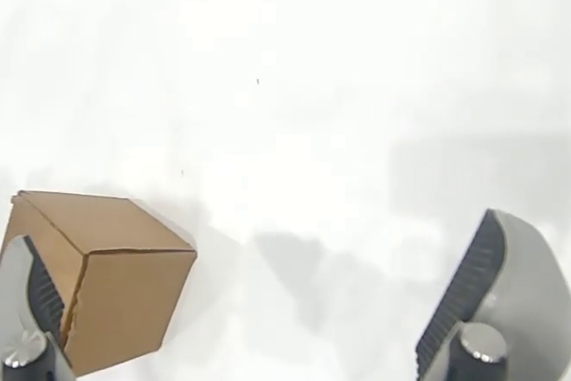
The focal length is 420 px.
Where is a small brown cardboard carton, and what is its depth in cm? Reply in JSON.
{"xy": [118, 267], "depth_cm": 21.9}
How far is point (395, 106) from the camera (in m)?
0.202
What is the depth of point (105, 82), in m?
0.330
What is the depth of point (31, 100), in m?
0.394
